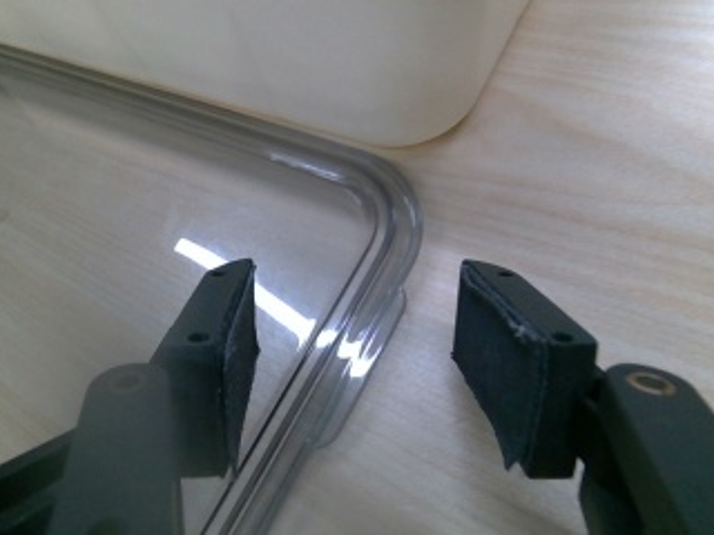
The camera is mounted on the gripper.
How far is the spot at <351, 72> from where the picture was taken? (Unit: m)

0.124 metres

So is the spot at <119, 248> further from the camera than 0.07 metres, would you say? (Y/N)

Y

Say which is more distant from the camera: the spot at <309, 328> or the spot at <39, 179>.

the spot at <39, 179>

Guess how far the spot at <315, 76> is from the lens. (Unit: m)

0.130 metres

Estimate how far the spot at <288, 402> lies from the spot at <119, 248> in the physical scene. (Unit: m)

0.078 metres

Measure the straight-line distance from the spot at <152, 85> to the spot at <39, 179>. (Unit: m)

0.055 metres

